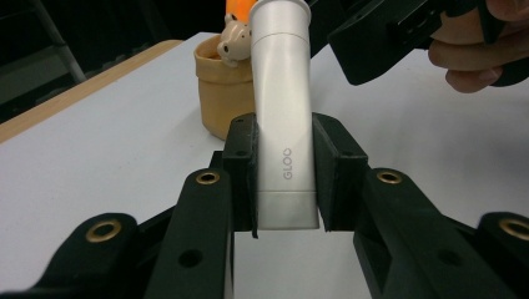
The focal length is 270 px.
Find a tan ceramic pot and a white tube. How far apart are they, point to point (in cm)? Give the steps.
Tan ceramic pot: pixel (225, 81), depth ≈ 21.2 cm
White tube: pixel (280, 16), depth ≈ 9.5 cm
Difference in the image plane ≈ 3.7 cm
Depth difference = 21.2 - 9.5 = 11.7 cm
Straight-line distance = √(difference in the image plane² + depth difference²) = √(3.7² + 11.7²) = 12.3 cm
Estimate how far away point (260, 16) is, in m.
0.098
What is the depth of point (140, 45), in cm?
231.9
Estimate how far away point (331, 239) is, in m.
0.171
